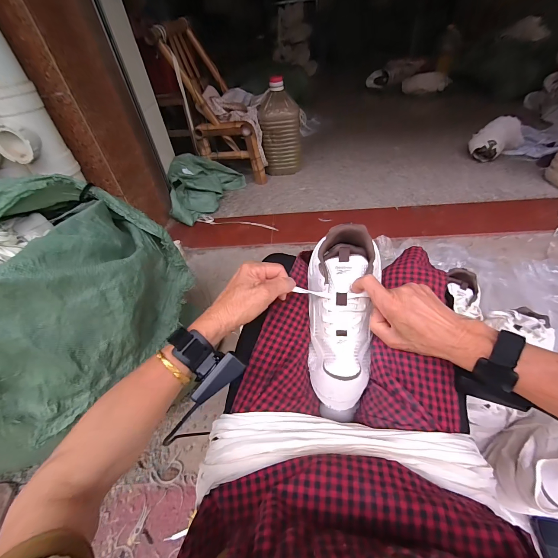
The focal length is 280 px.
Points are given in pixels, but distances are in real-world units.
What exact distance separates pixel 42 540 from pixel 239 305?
0.784 feet

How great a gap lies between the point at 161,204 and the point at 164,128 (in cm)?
35.3

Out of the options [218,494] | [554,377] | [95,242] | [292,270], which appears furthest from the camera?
[95,242]

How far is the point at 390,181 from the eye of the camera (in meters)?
1.300

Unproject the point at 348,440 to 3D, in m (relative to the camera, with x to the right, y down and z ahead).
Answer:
(0.083, 0.193, 0.336)

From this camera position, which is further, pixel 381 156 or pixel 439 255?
pixel 381 156

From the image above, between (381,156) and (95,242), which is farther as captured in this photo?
(381,156)

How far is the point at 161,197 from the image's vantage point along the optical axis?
1.203m

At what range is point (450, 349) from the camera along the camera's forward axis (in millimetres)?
321

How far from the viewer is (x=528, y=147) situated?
136.3cm

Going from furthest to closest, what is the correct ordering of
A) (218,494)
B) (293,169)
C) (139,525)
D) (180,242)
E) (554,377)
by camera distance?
1. (293,169)
2. (180,242)
3. (139,525)
4. (218,494)
5. (554,377)

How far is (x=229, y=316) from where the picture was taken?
0.340m

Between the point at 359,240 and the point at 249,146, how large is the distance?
1045mm

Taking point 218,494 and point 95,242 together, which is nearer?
point 218,494

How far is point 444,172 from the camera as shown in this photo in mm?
1290

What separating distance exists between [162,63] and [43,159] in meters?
0.700

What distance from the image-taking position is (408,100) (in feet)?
6.847

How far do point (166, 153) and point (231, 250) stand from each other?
60.2cm

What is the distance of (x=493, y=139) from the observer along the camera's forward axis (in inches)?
49.69

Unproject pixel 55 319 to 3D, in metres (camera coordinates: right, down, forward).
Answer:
(-0.359, 0.065, 0.453)

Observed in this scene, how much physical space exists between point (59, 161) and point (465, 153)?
1644mm

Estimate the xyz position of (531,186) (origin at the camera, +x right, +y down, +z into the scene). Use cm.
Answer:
(103.2, -37.9, 115.3)

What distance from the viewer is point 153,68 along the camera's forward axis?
1.147 m
